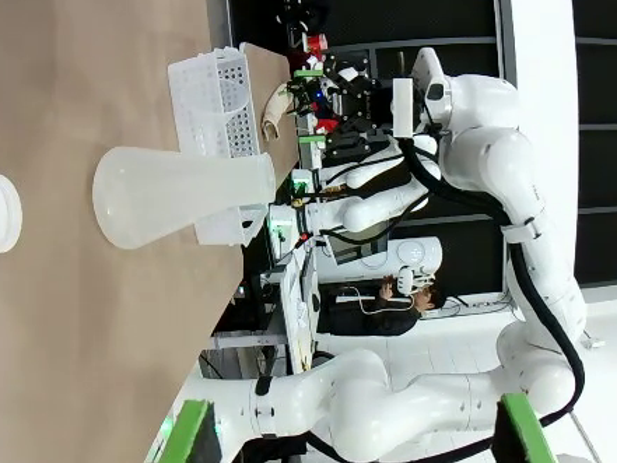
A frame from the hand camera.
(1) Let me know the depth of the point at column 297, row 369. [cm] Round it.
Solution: Around 208cm
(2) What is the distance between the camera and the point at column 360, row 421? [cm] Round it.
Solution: Around 77cm
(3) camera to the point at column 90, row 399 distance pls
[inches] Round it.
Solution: Around 16in
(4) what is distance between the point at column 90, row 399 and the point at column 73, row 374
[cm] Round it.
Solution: Around 3cm
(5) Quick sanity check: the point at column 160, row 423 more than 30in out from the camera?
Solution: No
